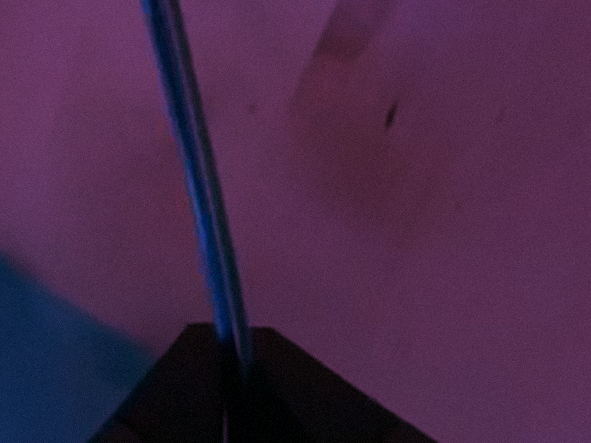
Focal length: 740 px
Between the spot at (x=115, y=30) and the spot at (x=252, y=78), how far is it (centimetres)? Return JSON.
{"estimate_cm": 2.8}
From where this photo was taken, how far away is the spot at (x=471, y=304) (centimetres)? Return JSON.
{"estimate_cm": 13.7}
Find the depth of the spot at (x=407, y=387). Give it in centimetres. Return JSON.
{"estimate_cm": 14.5}
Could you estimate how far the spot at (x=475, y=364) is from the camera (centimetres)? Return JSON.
{"estimate_cm": 14.0}
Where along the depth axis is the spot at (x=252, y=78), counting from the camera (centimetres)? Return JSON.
{"estimate_cm": 13.3}
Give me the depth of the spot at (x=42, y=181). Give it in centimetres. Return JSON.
{"estimate_cm": 15.1}
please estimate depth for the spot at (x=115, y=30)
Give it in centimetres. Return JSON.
{"estimate_cm": 13.6}
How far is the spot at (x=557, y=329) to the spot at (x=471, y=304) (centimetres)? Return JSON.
{"estimate_cm": 1.4}
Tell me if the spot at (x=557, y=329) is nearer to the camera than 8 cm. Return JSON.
{"estimate": false}
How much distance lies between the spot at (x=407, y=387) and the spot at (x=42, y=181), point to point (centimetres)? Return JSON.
{"estimate_cm": 8.5}
